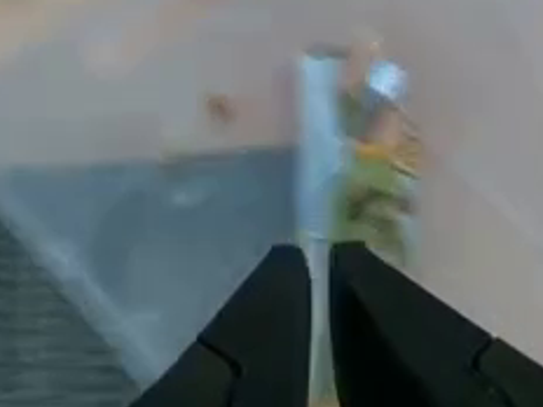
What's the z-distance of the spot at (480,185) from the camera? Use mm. 260
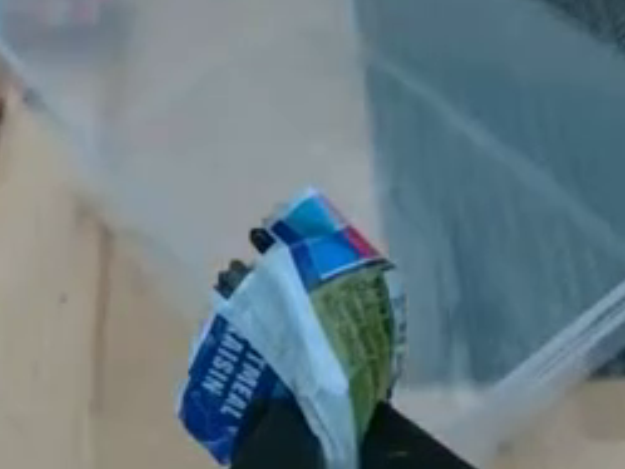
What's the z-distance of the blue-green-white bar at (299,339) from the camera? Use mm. 95
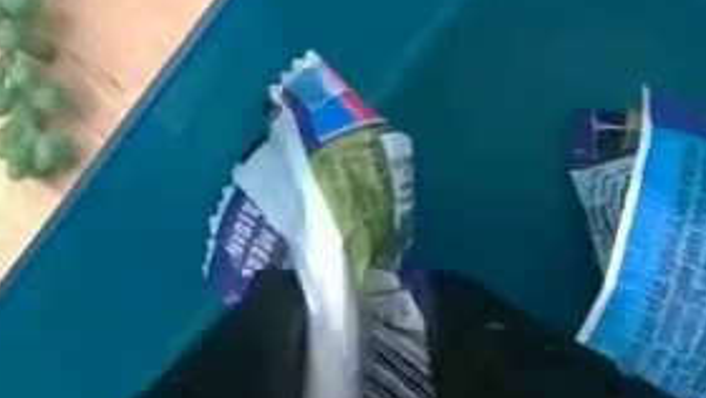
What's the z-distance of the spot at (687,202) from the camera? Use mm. 111
